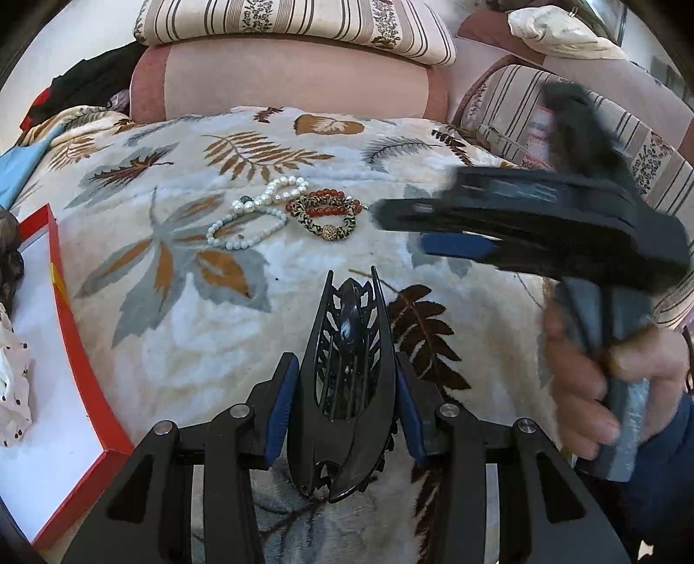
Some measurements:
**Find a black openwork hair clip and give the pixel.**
(347, 313)

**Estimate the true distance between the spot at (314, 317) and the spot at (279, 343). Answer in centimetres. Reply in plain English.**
2.9 cm

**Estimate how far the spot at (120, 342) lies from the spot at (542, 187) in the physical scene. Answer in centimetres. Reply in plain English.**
They're about 22.6 cm apart.

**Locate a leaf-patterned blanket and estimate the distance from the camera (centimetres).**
(173, 347), 12.7 cm

